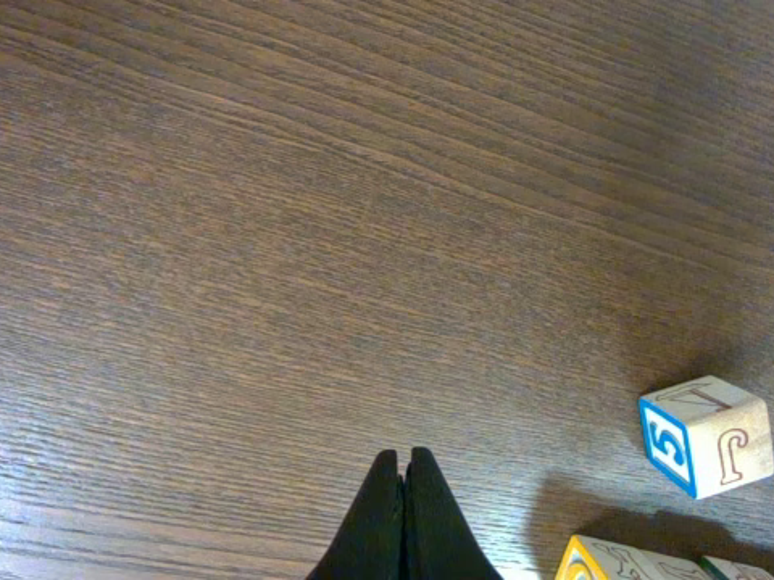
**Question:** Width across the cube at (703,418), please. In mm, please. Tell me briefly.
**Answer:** 44 mm or so.

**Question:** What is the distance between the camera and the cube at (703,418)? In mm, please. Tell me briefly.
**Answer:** That's 178 mm.

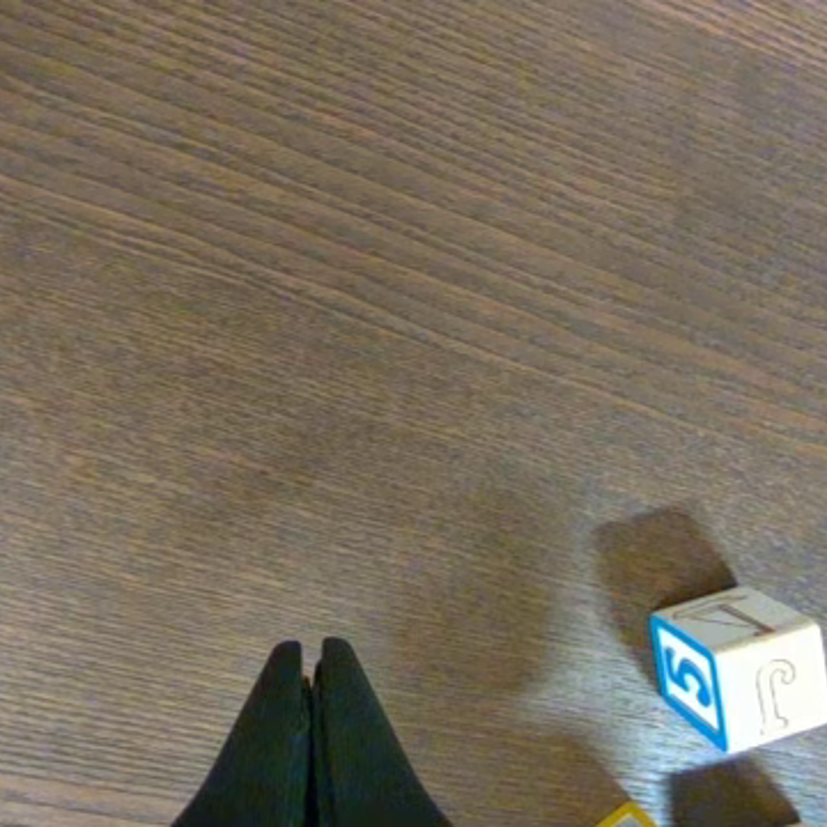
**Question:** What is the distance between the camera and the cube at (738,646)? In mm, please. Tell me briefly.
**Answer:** That's 192 mm.

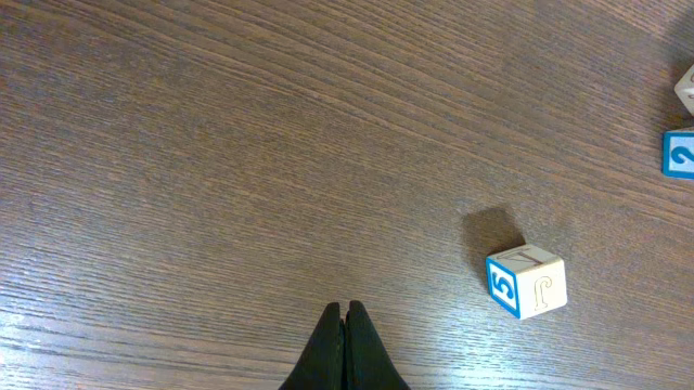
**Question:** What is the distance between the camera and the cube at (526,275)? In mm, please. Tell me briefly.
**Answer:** That's 193 mm.

